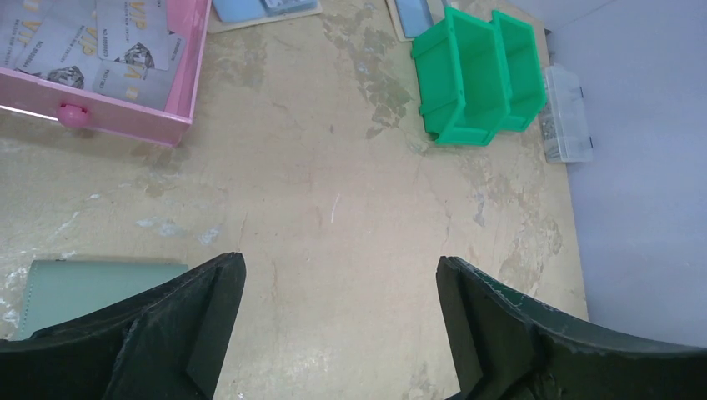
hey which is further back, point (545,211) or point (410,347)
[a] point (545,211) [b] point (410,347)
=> [a]
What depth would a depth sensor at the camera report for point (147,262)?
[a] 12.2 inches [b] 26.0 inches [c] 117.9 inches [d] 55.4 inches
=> [a]
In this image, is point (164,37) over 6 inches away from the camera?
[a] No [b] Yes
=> [b]
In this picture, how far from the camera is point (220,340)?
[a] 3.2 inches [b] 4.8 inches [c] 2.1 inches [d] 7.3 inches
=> [b]
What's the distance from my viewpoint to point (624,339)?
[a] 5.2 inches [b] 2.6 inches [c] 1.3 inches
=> [b]
